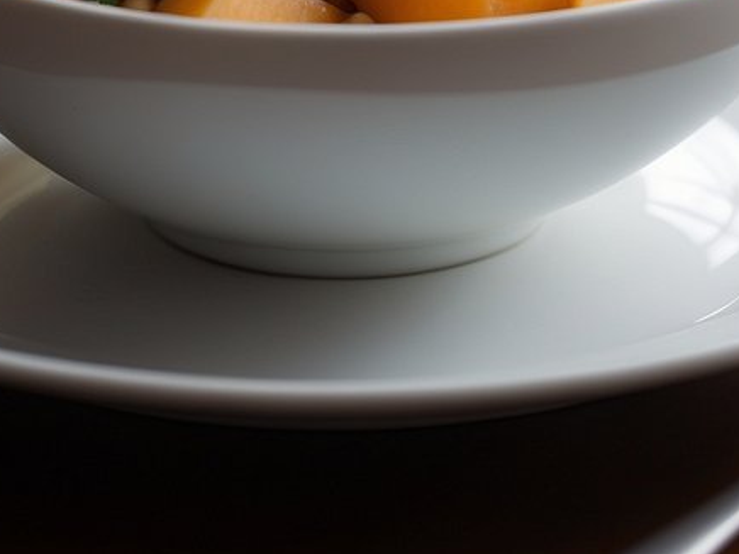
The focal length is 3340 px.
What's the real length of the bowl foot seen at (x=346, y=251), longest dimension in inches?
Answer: 2.9
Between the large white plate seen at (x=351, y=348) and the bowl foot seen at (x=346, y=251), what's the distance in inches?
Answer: 0.9
